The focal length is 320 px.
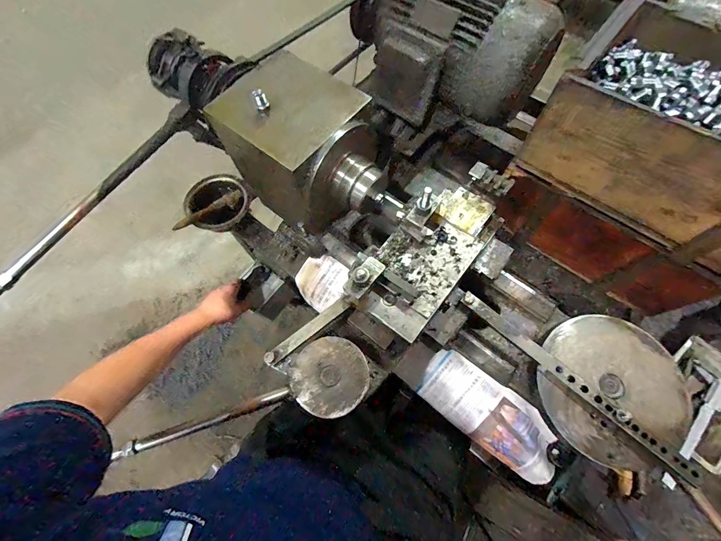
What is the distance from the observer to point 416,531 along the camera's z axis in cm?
48.4

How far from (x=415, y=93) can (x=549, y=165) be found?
258mm

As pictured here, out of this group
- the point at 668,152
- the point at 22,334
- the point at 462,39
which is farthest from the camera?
the point at 22,334

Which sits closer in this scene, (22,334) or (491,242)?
(491,242)

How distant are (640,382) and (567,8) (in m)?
1.045

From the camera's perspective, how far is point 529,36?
19.83 inches

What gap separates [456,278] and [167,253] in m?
1.595

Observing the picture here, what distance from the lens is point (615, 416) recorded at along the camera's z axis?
0.394m

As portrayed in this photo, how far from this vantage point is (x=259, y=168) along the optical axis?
0.596 m

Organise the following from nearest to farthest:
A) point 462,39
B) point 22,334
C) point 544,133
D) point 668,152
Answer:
point 668,152 → point 544,133 → point 462,39 → point 22,334

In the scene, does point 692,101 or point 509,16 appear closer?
point 692,101

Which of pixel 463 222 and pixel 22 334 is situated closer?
pixel 463 222

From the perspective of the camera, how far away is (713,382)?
528 mm

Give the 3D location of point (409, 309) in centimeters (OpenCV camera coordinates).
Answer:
(6.3, 5.1, 42.0)

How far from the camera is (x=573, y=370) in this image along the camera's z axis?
0.428m

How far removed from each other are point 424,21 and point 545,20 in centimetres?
18.6

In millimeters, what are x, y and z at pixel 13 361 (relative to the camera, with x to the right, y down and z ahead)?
(-1469, 387, 1368)

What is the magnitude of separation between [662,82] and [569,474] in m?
0.590

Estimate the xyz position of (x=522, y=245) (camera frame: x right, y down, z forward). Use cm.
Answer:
(32.0, -4.9, 63.8)

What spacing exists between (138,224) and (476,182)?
68.02 inches

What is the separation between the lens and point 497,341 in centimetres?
49.5

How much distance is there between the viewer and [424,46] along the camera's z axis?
1.774 feet

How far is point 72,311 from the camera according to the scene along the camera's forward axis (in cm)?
150.7
